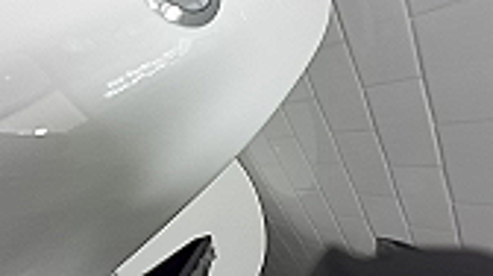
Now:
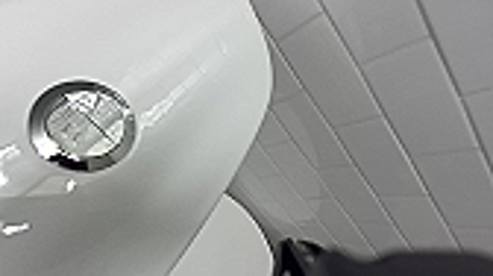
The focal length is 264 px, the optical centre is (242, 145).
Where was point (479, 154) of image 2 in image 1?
out of view
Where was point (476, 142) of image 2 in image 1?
out of view
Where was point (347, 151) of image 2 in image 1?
[371, 114]
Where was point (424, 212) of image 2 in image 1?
[431, 185]
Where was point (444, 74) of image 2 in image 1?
out of view
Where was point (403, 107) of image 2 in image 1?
[445, 68]
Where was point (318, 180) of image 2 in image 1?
[331, 145]
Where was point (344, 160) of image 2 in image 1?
[366, 123]
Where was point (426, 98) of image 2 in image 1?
[472, 59]
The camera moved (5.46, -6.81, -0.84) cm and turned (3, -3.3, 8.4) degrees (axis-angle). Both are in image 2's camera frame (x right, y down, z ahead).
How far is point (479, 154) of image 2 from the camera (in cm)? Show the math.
Same point in image 1: out of view, so can't triangulate
Estimated depth: about 31.4 cm
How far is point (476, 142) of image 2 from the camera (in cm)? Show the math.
Same point in image 1: out of view, so can't triangulate
Estimated depth: about 30.6 cm
